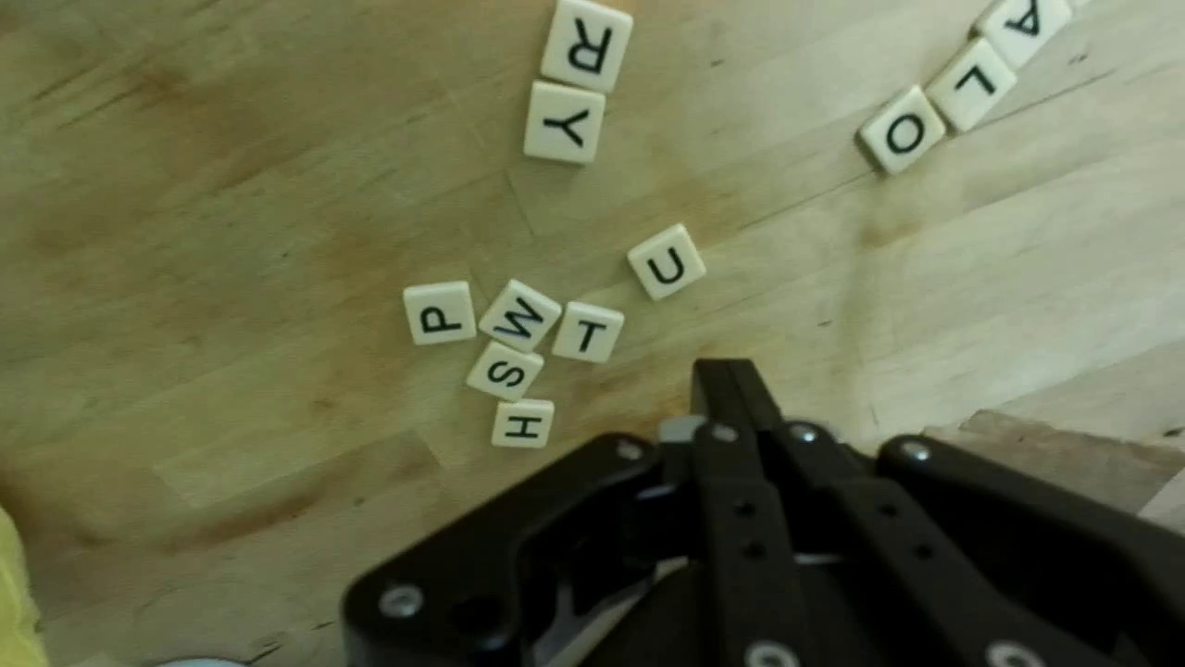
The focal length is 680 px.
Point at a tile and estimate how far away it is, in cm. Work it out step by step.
Position in the image: (566, 114)
Edge pixels: (528, 117), (600, 128)
Apparent size = sqrt((600 - 528)^2 + (128 - 117)^2) = 73 px
Real size ≈ 1.9 cm
Distance = focal length * real size / apparent size = 680 * 1.9 / 73 = 17.7 cm
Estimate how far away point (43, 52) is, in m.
0.151
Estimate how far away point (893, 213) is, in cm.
21.0
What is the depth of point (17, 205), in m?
0.168
